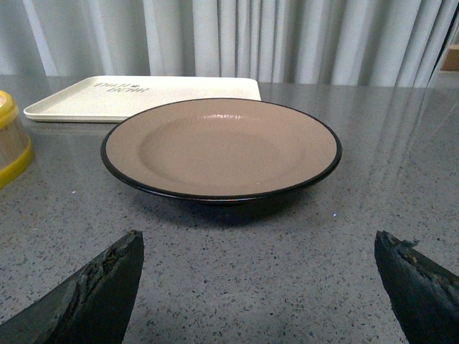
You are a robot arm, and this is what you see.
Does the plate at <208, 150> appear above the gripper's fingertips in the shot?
Yes.

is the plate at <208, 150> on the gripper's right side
no

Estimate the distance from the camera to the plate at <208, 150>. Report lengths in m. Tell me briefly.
Approximately 0.319 m.

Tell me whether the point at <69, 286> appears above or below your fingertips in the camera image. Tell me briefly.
The point at <69, 286> appears below the fingertips in the camera image.

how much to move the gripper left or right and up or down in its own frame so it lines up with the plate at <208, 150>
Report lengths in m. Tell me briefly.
Go 0.033 m left and 0.066 m down.

